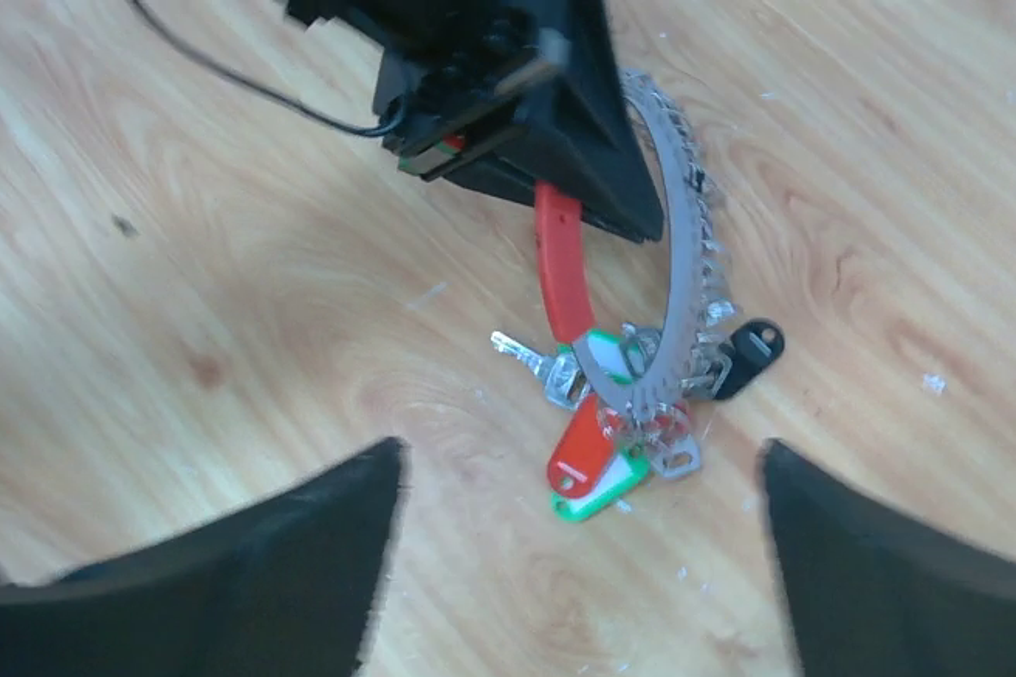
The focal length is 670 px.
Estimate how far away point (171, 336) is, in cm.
30.7
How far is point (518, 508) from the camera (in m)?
0.289
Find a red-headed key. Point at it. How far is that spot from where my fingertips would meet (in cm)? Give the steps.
Where the fingertips would meet: at (580, 456), depth ~ 14.9 cm
Red-headed key: at (583, 453), depth ~ 26.4 cm
Ahead = object depth - fingertip depth = 26.4 - 14.9 = 11.5 cm
Right of the fingertips ~ -0.4 cm
Down from the fingertips ~ 1.4 cm
Total distance = sqrt(ahead**2 + right**2 + down**2) = sqrt(11.5**2 + (-0.4)**2 + 1.4**2) = 11.6 cm
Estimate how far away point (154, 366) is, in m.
0.303
